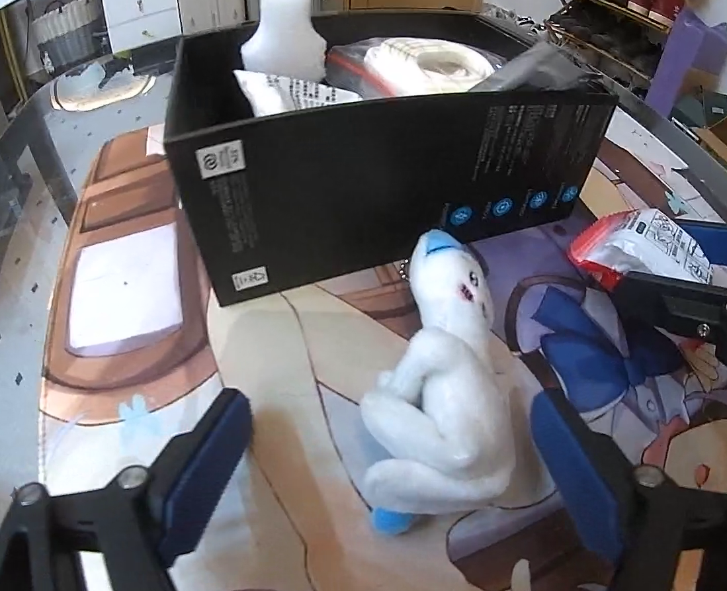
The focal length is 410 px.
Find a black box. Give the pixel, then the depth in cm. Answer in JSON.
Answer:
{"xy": [370, 186], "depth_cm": 13.2}

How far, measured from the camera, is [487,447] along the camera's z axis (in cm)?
9.5

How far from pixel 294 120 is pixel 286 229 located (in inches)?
1.56

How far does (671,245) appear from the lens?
0.124 metres

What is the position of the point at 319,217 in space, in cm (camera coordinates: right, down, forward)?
(-1.5, -2.6, 13.4)

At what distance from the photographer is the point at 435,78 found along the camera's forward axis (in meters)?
0.168

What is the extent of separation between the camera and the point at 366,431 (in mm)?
124

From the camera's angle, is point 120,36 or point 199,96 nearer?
point 199,96

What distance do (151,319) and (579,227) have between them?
0.677ft

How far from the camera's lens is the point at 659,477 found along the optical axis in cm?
6.1

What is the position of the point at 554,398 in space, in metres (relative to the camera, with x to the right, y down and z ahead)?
(0.052, 0.029, 0.100)

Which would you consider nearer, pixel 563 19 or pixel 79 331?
pixel 79 331

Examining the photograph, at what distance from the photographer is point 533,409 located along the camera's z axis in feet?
0.362

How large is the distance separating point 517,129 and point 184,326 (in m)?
0.145

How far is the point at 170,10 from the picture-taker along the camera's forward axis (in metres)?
1.290

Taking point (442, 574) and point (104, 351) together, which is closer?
point (442, 574)

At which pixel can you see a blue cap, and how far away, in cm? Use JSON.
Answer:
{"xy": [441, 243], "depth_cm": 13.4}

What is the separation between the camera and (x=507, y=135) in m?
0.133

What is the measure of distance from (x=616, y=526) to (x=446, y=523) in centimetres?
6.0
